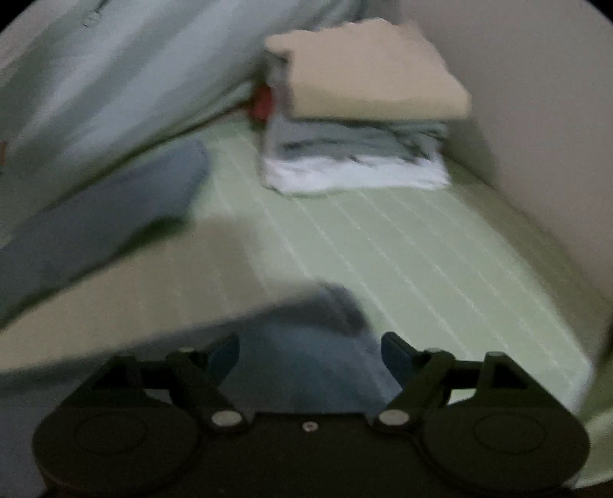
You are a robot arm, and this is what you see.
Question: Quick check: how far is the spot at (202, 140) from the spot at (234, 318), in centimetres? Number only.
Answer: 38.6

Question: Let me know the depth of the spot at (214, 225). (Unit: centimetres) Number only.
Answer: 28.8

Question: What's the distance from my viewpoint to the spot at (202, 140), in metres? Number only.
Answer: 0.451

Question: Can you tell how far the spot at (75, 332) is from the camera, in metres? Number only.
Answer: 0.196

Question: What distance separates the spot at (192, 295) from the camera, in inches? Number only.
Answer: 9.0

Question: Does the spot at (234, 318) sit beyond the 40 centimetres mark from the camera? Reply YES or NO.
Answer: NO

